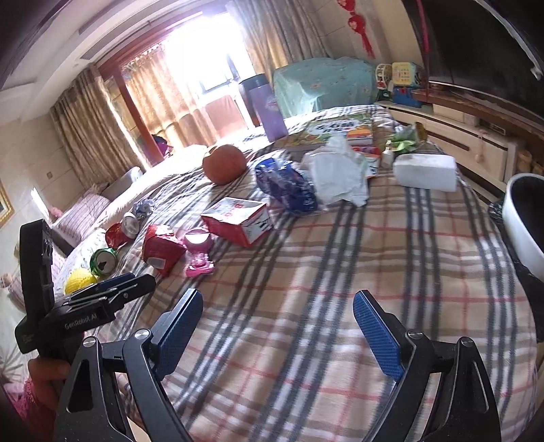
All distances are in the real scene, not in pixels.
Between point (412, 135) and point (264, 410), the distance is 41.2 cm.
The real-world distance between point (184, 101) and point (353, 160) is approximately 389.4 cm.
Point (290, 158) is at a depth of 39.2 cm.
